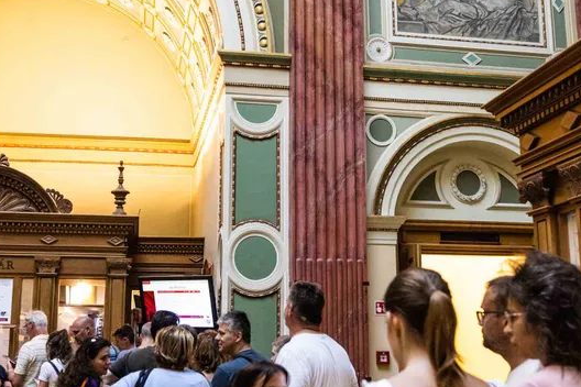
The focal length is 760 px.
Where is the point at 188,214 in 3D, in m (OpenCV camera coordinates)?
(-1.91, 0.41, 14.26)

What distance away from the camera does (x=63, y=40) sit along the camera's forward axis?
47.4 ft

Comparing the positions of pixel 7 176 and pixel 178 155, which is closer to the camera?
pixel 7 176

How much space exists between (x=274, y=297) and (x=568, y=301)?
7.03 meters

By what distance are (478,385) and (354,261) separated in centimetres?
717

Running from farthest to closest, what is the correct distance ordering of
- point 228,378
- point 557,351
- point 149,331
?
1. point 149,331
2. point 228,378
3. point 557,351

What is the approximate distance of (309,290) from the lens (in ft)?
12.8

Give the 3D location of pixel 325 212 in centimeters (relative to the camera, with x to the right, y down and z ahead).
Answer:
(42, 23, 910)

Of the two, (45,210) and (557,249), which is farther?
(45,210)

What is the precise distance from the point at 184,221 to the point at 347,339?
614cm

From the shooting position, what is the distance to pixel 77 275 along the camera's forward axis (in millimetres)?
9921

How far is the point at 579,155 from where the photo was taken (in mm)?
4092

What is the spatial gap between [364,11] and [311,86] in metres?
1.28

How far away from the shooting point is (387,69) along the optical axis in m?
9.64

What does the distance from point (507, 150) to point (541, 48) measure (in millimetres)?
1494

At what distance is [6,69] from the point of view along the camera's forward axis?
46.7ft

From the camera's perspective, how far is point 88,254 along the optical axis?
9.94 metres

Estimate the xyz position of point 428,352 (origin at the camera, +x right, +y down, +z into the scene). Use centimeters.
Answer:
(34, 39, 186)

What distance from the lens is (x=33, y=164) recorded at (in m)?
14.0

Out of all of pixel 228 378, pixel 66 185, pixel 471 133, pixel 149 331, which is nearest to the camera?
pixel 228 378

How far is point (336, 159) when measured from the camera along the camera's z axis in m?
9.26

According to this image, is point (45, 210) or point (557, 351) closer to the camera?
point (557, 351)

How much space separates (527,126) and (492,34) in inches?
227
